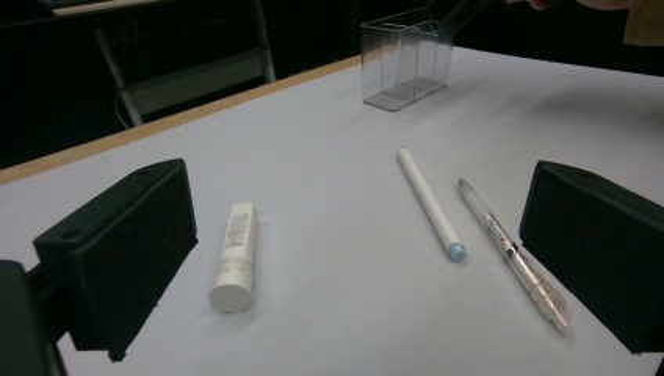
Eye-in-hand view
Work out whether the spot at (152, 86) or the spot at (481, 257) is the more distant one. That would be the spot at (152, 86).
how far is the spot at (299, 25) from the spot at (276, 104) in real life 2218 millimetres or so.
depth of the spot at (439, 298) Looks like 215 millimetres.
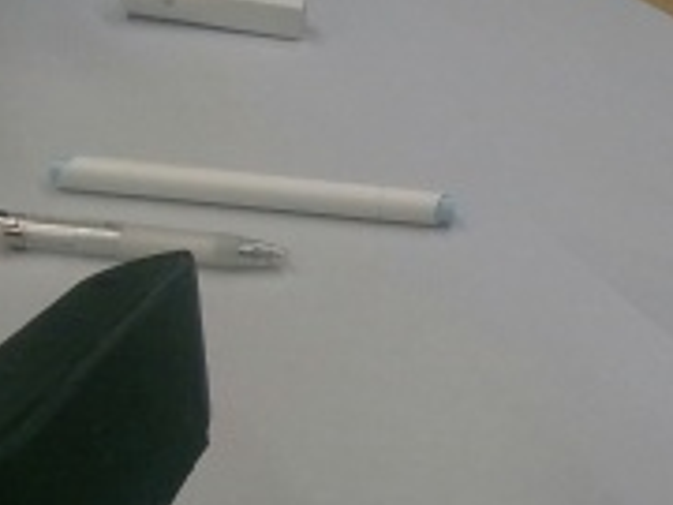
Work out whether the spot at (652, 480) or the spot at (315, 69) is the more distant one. That would be the spot at (315, 69).
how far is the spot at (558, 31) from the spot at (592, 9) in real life 53 millimetres or so.
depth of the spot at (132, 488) Looks like 79 millimetres.
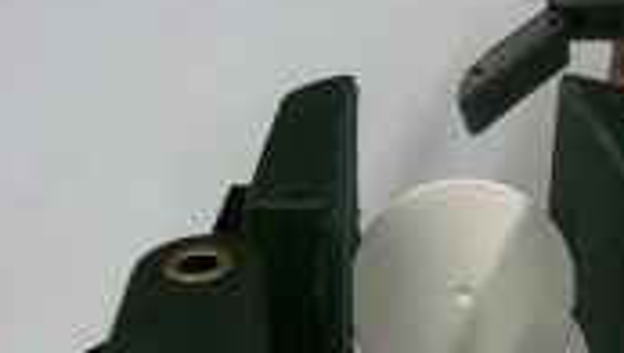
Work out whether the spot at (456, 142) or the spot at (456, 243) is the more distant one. That would be the spot at (456, 142).
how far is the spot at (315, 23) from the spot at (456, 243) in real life 319 millimetres or so.
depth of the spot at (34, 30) Looks like 399 millimetres.
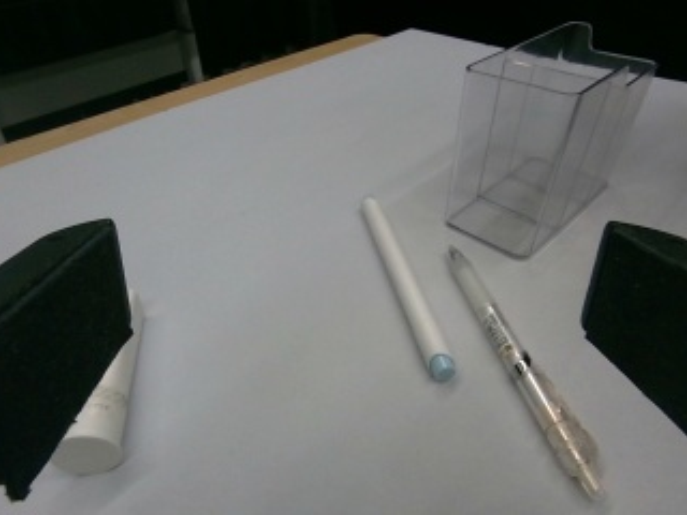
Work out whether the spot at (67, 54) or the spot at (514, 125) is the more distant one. That would be the spot at (67, 54).
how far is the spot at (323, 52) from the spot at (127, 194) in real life 426 millimetres or so.
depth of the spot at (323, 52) Looks like 671 millimetres.
